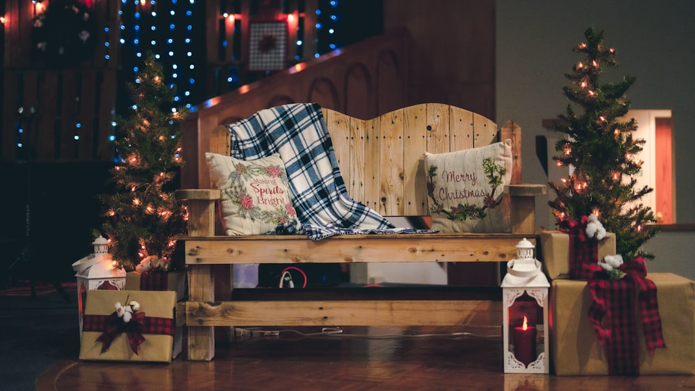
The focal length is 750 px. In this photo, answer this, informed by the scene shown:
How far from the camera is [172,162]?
13.2ft

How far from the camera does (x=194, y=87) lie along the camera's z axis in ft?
26.1

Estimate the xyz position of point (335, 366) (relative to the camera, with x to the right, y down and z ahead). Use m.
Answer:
(-0.05, 0.76, 3.37)

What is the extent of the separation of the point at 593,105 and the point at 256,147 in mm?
1740

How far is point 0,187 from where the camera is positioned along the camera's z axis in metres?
7.11

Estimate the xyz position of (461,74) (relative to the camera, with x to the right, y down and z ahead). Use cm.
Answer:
(94, -100, 622)

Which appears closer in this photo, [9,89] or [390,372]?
[390,372]

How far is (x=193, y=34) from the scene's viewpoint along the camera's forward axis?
8070 mm

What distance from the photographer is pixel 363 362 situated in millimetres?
3451

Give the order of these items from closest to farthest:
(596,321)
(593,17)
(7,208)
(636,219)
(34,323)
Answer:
(596,321) → (636,219) → (34,323) → (593,17) → (7,208)

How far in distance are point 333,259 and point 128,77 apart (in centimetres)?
509

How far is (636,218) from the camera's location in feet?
12.2

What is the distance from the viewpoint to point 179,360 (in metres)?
3.56

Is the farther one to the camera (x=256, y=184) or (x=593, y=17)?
(x=593, y=17)

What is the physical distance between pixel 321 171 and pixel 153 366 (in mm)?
1327

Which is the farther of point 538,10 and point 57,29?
point 57,29

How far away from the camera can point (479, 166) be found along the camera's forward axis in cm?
371

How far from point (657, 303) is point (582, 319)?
1.03ft

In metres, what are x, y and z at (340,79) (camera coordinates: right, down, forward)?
(-0.05, -0.89, 5.79)

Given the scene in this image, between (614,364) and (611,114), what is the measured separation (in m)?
1.23

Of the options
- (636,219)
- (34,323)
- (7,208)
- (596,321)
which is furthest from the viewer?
(7,208)

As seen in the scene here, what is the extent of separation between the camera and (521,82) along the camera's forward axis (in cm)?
574

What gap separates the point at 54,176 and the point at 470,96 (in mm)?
4055
